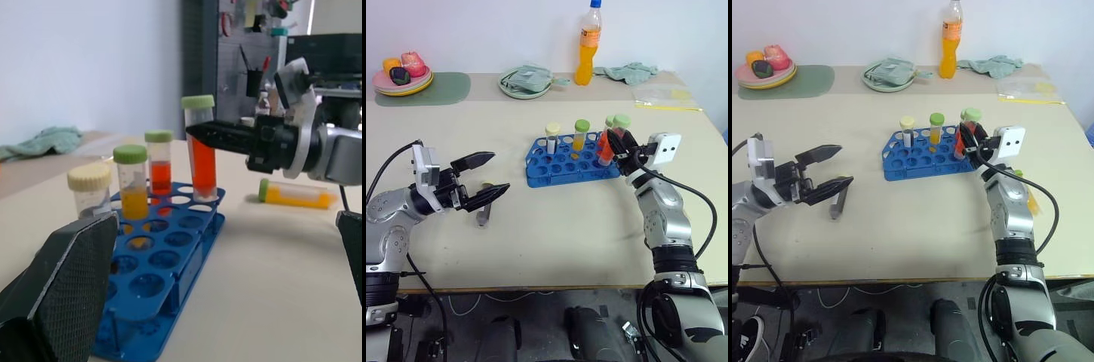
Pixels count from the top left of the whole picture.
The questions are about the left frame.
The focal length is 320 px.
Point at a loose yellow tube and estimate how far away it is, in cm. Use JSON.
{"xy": [295, 193], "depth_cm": 46.9}
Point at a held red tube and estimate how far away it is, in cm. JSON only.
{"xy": [202, 149], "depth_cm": 35.5}
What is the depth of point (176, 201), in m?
0.390
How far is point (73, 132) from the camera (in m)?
0.791
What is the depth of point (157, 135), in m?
0.368
